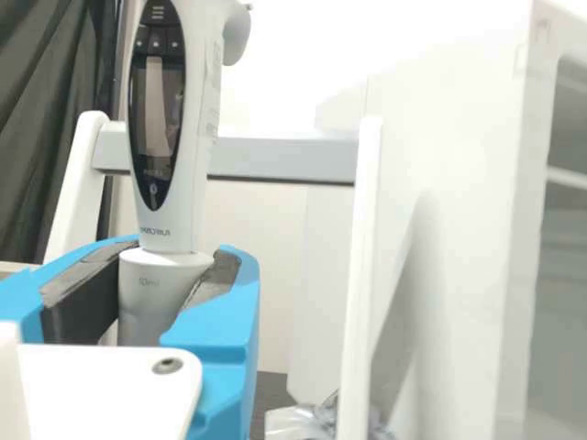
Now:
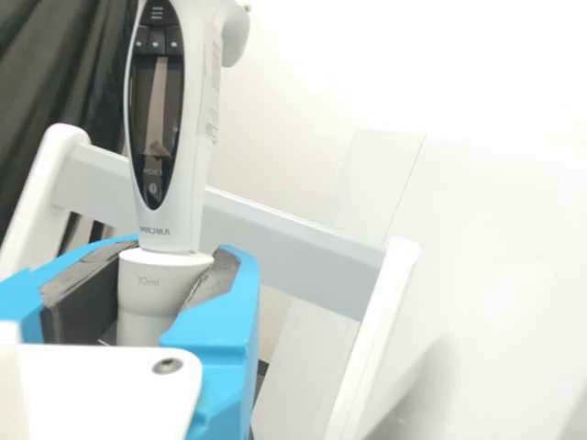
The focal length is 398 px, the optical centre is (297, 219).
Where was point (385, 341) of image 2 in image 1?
[376, 188]
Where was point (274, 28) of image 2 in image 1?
[227, 81]
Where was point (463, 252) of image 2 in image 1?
[418, 133]
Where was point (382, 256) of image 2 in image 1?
[358, 134]
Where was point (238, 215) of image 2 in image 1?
[242, 135]
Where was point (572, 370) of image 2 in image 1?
[507, 151]
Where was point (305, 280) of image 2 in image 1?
[305, 167]
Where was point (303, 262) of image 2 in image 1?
[300, 155]
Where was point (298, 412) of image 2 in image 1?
[328, 344]
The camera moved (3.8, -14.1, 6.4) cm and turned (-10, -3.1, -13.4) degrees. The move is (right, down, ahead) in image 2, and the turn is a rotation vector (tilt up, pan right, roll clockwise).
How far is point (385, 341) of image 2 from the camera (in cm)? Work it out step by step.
Match in image 1: (376, 188)
Lens distortion: small
Corrected for the turn = (376, 188) rotated by (10, 3.1, 13.4) degrees = (414, 139)
Disparity in y = 139 − 341 = -202 px
Pixels from centre = 139 − 219 = -80 px
Depth = (focal length × move down − pixels from centre × move ahead) ÷ disparity = (398 × (-14.1) − (-80) × 6.4) ÷ (-202) = (-5611.8 − (-512)) ÷ (-202) = -5099.8 ÷ (-202) = 25.2 cm
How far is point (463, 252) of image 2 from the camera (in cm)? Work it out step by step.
Match in image 1: (418, 133)
Lens distortion: small
Corrected for the turn = (418, 133) rotated by (10, 3.1, 13.4) degrees = (475, 91)
Disparity in y = 91 − 252 = -161 px
Pixels from centre = 91 − 219 = -128 px
Depth = (focal length × move down − pixels from centre × move ahead) ÷ disparity = (398 × (-14.1) − (-128) × 6.4) ÷ (-161) = (-5611.8 − (-819.2)) ÷ (-161) = -4792.6 ÷ (-161) = 29.8 cm
